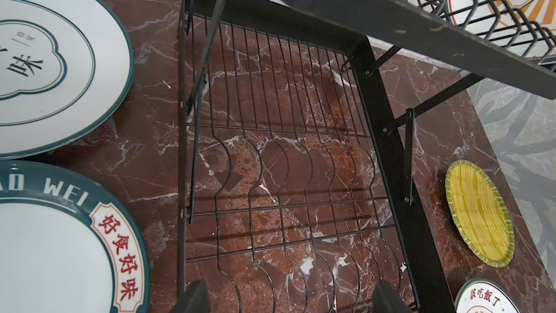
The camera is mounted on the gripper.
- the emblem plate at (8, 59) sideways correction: left: 26.4 centimetres
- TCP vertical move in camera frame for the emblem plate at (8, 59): up
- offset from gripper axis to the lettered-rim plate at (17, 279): left: 20.3 centimetres, down: 8.4 centimetres
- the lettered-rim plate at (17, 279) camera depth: 19.6 centimetres
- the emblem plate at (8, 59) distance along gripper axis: 19.2 centimetres
